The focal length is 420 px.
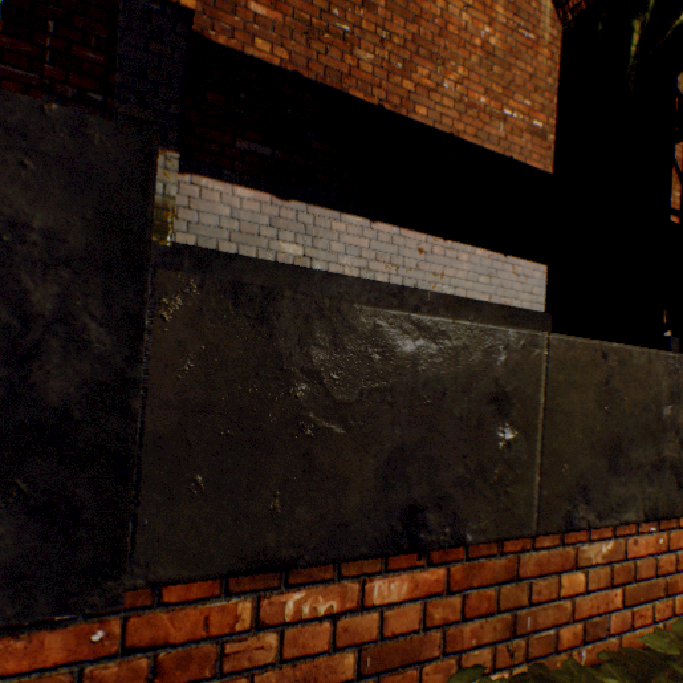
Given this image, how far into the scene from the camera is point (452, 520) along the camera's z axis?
1.25 m

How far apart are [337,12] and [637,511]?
4.30 metres

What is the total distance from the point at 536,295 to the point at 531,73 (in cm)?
242

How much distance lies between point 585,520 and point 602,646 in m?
0.60

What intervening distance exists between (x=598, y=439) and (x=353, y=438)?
1034 mm

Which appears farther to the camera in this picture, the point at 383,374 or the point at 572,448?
the point at 572,448

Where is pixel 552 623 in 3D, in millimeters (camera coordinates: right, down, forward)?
(775, 1045, 1530)

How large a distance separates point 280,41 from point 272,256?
1.75 m

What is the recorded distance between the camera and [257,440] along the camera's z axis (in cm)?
99

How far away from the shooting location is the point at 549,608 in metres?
1.53

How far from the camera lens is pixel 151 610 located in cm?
92

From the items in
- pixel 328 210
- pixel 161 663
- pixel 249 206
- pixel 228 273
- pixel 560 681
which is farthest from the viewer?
pixel 328 210

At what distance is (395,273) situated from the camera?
13.2 ft

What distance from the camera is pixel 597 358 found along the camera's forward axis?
5.25ft

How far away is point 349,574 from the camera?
3.80ft

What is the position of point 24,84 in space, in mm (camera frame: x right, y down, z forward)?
(-2077, -1671, 2809)

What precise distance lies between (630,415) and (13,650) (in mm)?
2025

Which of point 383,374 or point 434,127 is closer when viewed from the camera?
point 383,374

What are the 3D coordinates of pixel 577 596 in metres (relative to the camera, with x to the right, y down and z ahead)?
(0.90, 0.98, 1.60)

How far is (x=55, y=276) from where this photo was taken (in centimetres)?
80

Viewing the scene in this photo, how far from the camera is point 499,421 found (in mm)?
1361

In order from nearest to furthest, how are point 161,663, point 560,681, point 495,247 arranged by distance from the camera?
point 161,663
point 560,681
point 495,247

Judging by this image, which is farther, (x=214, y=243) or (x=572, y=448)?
(x=214, y=243)
